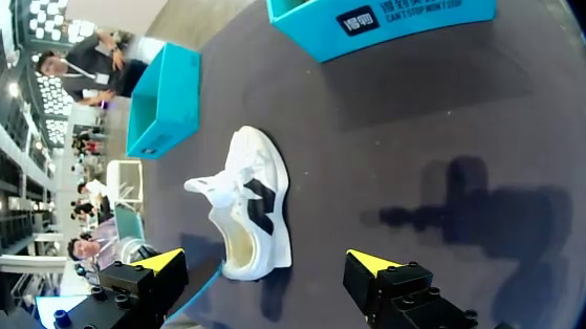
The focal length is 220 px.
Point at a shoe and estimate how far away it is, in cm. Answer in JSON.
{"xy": [245, 194], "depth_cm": 36.3}
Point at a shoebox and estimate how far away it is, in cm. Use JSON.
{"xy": [364, 16], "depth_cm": 23.1}
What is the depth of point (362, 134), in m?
0.32
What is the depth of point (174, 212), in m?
0.72
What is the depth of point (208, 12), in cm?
236.1
